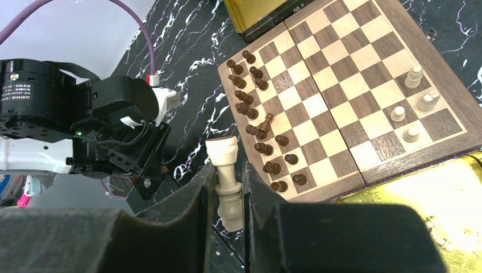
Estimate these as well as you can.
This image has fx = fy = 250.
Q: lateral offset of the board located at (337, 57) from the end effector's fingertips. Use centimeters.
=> Right 15.1 centimeters.
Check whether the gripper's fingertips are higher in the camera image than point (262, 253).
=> Yes.
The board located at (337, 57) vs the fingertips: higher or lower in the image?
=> Higher.
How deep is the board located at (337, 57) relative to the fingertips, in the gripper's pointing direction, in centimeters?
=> ~23.6 centimeters.
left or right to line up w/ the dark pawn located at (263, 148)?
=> Right.
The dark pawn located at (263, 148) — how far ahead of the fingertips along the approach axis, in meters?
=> ~0.136 meters.
